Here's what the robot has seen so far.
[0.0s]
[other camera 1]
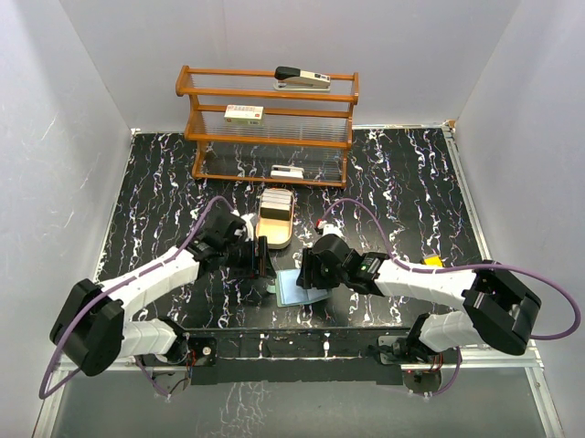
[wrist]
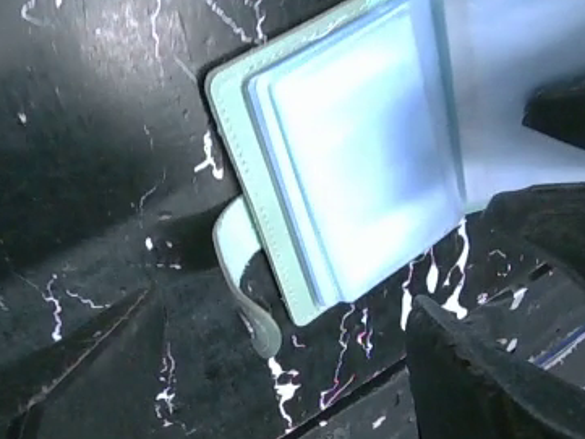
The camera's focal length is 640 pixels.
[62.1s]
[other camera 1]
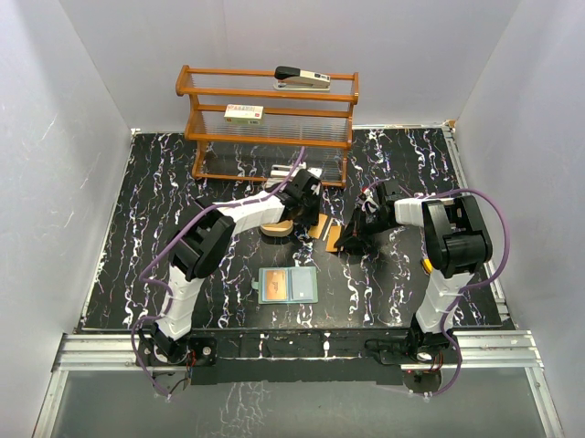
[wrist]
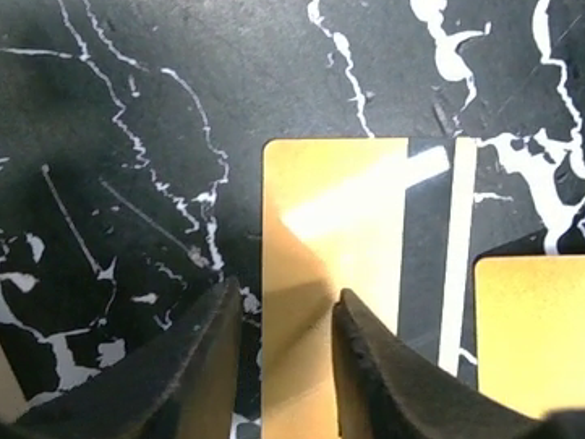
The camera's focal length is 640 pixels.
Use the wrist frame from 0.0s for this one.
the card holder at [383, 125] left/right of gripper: Right
